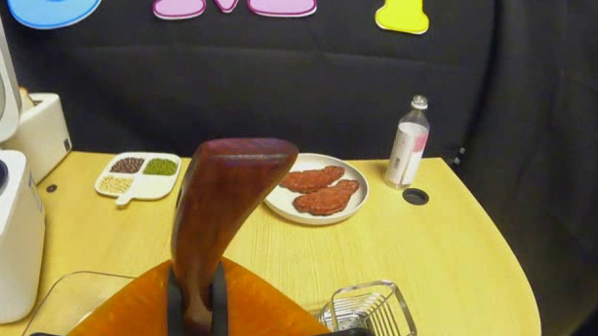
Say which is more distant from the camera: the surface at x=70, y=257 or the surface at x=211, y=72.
surface at x=211, y=72

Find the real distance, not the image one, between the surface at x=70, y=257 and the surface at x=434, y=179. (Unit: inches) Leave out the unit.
27.1

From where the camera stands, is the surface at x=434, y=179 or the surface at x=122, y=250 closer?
surface at x=122, y=250

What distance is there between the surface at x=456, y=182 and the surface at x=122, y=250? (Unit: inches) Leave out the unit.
25.7

